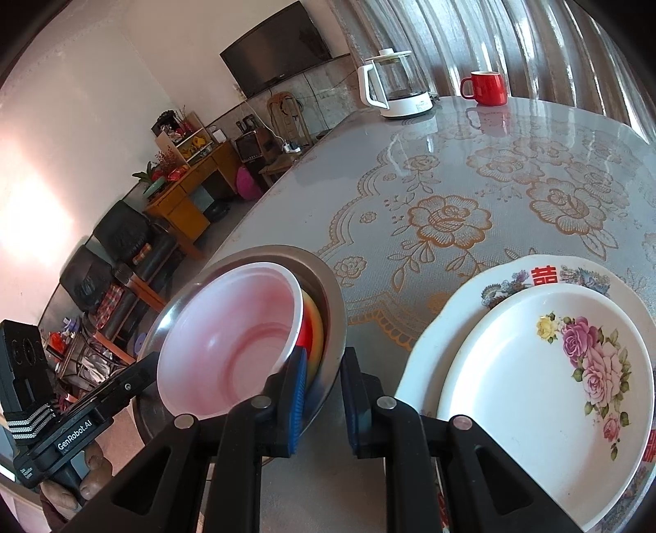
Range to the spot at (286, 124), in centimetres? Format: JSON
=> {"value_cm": 193.1}
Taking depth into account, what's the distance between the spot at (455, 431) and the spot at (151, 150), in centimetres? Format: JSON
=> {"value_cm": 330.7}
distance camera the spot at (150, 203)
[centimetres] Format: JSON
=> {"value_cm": 208.9}
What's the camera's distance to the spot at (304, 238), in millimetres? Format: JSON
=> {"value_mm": 305}
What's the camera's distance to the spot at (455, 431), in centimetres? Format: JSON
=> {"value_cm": 5.9}
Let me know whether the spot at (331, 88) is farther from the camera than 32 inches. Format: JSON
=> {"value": true}
